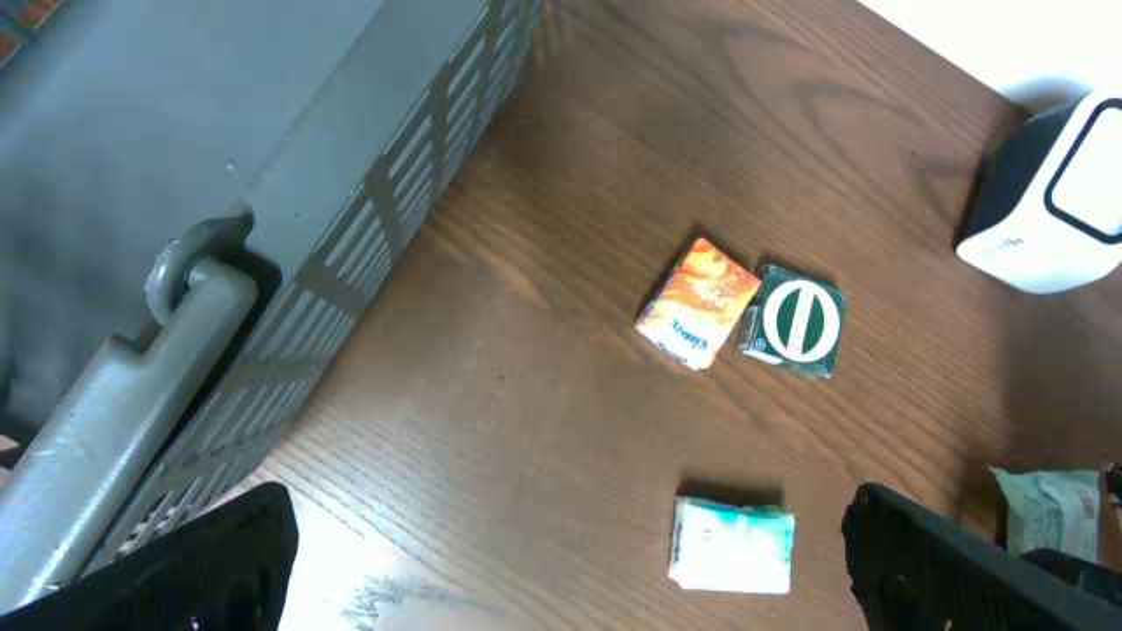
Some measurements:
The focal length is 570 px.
What's the overall length of the orange packet? about 0.074 m
What's the grasp width for the orange packet? about 0.053 m
Depth estimate for the grey basket, please. about 0.175 m
Tell me the distance from the viewpoint to the orange packet. about 0.369 m
